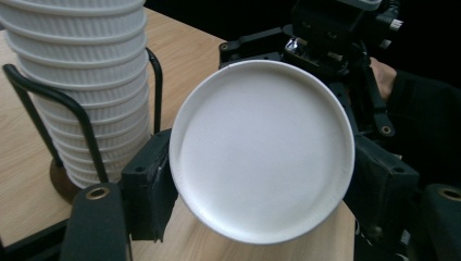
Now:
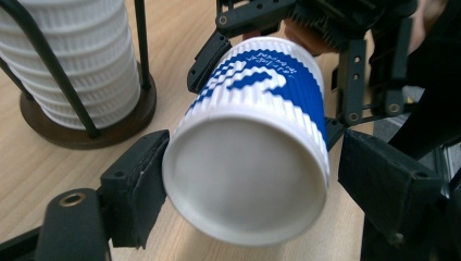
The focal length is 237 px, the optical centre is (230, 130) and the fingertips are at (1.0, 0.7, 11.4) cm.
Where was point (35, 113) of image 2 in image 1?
[61, 178]
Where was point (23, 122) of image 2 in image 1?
[49, 185]
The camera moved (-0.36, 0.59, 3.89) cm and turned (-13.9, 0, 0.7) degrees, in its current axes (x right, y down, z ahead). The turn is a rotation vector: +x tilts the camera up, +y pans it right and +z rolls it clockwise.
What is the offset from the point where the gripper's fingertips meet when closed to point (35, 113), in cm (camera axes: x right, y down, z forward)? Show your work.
Match in image 1: (61, 178)
Lens distortion: small
Without the rotation = (61, 178) rotated by (13.9, 0, -0.7) degrees = (65, 122)
Disparity in x = 65 − 35 = 30 px
Pixels from centre = 65 − 230 = -165 px
Depth = (focal length × move right − pixels from centre × move ahead) ÷ disparity = (237 × (-0.36) − (-165) × 3.89) ÷ 30 = (-85.32 − (-641.85)) ÷ 30 = 556.53 ÷ 30 = 18.6 cm
Right of the camera ≈ -15.6 cm
Down from the camera ≈ -1.4 cm
Offset = (right, down, depth) − fingertips = (-15.6, -1.4, 18.6) − (1.0, 0.7, 11.4) = (-16.6, -2.1, 7.2) cm
Between the fingers? no
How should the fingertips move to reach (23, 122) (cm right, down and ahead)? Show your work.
Match in image 1: (49, 185)
Lens distortion: small
Without the rotation = (49, 185) rotated by (13.9, 0, -0.7) degrees = (54, 129)
Disparity in x = 54 − 23 = 31 px
Pixels from centre = 54 − 230 = -176 px
Depth = (focal length × move right − pixels from centre × move ahead) ÷ disparity = (237 × (-0.36) − (-176) × 3.89) ÷ 31 = (-85.32 − (-684.64)) ÷ 31 = 599.32 ÷ 31 = 19.3 cm
Right of the camera ≈ -17.1 cm
Down from the camera ≈ -0.7 cm
Offset = (right, down, depth) − fingertips = (-17.1, -0.7, 19.3) − (1.0, 0.7, 11.4) = (-18.1, -1.4, 7.9) cm
Between the fingers? no
